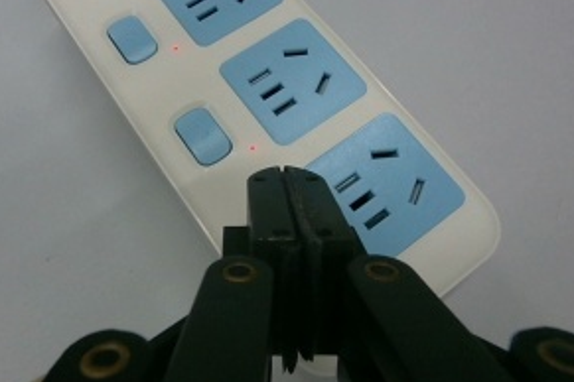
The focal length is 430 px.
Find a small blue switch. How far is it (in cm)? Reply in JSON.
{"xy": [204, 136], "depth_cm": 12.7}
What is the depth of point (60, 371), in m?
0.055
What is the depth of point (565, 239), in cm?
14.7
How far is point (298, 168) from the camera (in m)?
0.114
